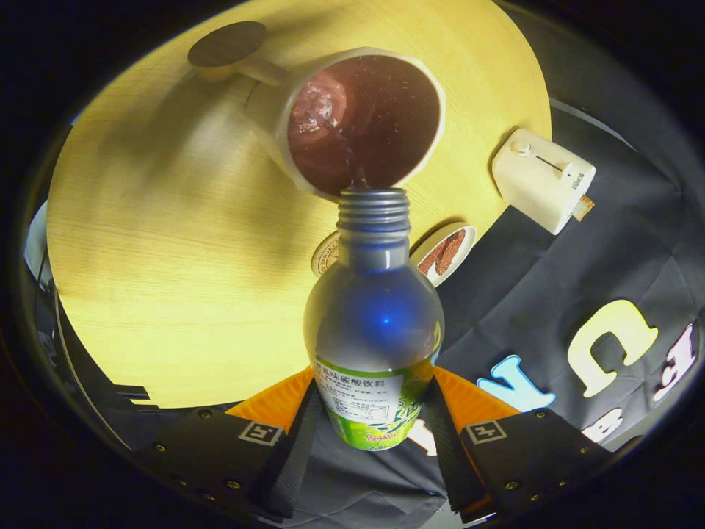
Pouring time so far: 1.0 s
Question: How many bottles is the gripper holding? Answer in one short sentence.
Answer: The gripper is holding one bottle.

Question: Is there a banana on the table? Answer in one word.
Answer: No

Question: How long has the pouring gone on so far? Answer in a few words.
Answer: 1.0 s

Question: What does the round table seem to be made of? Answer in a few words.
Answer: Light-colored wood

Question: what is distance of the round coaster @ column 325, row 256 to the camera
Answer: The camera is 11.6 in from the round coaster @ column 325, row 256.

